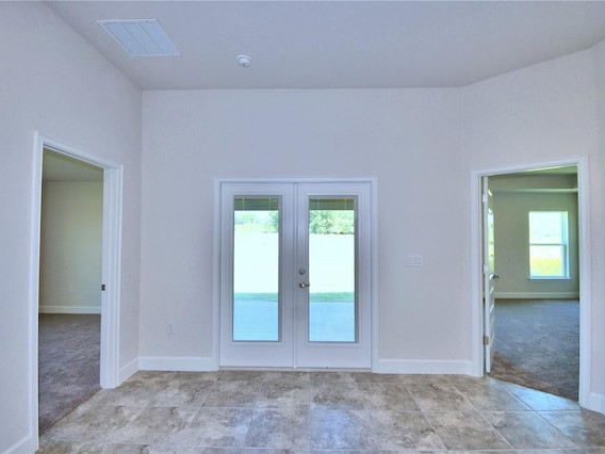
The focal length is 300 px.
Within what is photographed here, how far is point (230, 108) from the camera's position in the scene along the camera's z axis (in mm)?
3336

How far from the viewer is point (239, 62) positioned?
2791 millimetres

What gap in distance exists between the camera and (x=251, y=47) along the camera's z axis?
2.58 meters

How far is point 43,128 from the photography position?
2107 millimetres

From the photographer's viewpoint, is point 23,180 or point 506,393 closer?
point 23,180

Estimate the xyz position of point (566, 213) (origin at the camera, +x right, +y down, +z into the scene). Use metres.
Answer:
(6.35, -0.32, 7.18)

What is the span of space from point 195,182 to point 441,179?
8.90ft

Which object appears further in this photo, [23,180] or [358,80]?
[358,80]

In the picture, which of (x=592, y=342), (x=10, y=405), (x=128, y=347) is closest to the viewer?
(x=10, y=405)

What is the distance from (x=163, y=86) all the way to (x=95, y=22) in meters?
0.97

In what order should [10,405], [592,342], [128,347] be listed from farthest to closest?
1. [128,347]
2. [592,342]
3. [10,405]

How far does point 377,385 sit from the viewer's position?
2.97m

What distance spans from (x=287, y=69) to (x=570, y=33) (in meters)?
2.37

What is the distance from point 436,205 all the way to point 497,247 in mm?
5234

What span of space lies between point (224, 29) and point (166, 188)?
174cm

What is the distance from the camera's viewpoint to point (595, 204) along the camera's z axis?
254 cm

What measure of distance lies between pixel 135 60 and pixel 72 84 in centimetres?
64

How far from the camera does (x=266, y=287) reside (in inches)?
131

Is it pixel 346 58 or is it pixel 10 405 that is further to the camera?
pixel 346 58

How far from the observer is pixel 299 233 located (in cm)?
333

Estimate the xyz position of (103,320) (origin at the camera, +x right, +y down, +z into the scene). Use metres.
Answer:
(-1.94, 0.91, 2.92)

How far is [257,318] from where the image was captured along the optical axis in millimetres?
3334

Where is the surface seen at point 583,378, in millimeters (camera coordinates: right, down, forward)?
(2448, 1323, 2602)
